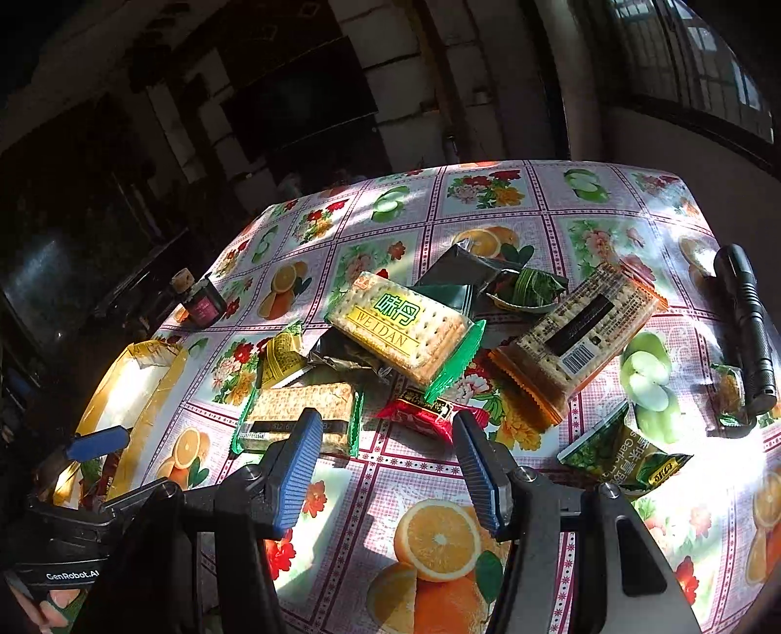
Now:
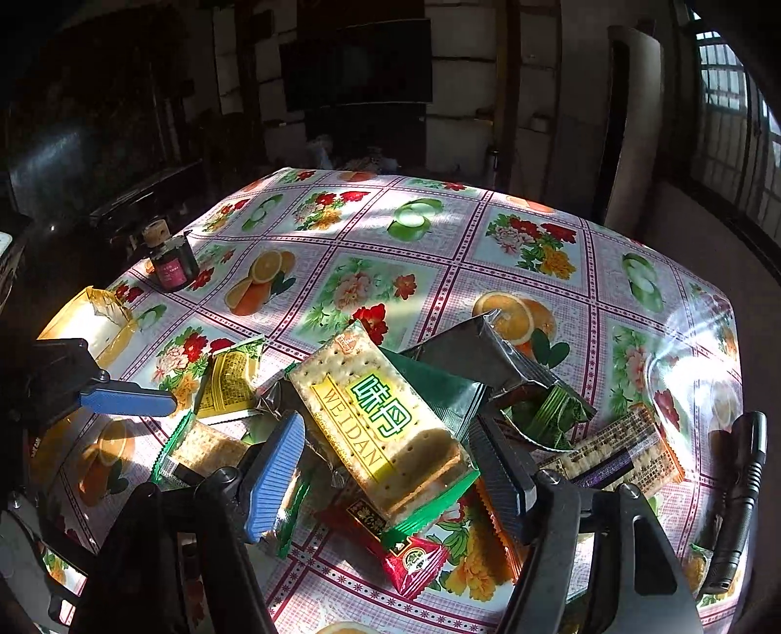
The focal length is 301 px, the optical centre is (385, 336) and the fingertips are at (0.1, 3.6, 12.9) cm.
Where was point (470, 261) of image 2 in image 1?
[440, 218]
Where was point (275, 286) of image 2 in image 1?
[296, 289]
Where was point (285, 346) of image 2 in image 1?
[318, 324]
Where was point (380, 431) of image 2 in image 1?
[401, 323]
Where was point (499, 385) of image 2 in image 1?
[481, 281]
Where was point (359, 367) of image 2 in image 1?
[375, 293]
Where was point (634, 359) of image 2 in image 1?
[591, 238]
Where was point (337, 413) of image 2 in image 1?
[368, 325]
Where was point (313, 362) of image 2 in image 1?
[343, 303]
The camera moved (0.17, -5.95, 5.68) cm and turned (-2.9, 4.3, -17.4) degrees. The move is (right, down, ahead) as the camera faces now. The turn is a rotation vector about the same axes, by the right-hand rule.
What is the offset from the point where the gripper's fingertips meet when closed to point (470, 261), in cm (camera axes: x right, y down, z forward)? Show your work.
In image 1: (440, 218)
Lens distortion: too large to triangulate
Depth ≈ 24.9 cm
Right of the camera ≈ 7.4 cm
Down from the camera ≈ -6.6 cm
Offset = (right, down, depth) - fingertips = (7.4, -6.6, 24.9) - (0.1, 3.6, 12.9) = (7.3, -10.2, 12.0) cm
Would closing now pinch that exact spot? no
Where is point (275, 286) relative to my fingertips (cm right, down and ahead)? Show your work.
In image 1: (296, 289)
Lens distortion: small
With the camera's turn undone = (296, 289) rotated by (2.9, -4.3, 17.4) degrees = (291, 243)
Shift in y = 243 - 286 = -43 px
Pixels from centre = 243 - 336 = -93 px
Depth = (focal length · move down - pixels from centre · move ahead) / shift = (301 · (-5.95) - (-93) · 5.68) / (-43) = (-1790.95 - (-528.24)) / (-43) = -1262.71 / (-43) = 29.4 cm
Right of the camera ≈ -11.4 cm
Down from the camera ≈ -5.2 cm
Offset = (right, down, depth) - fingertips = (-11.4, -5.2, 29.4) - (0.1, 3.6, 12.9) = (-11.5, -8.8, 16.5) cm
Would closing now pinch that exact spot? no
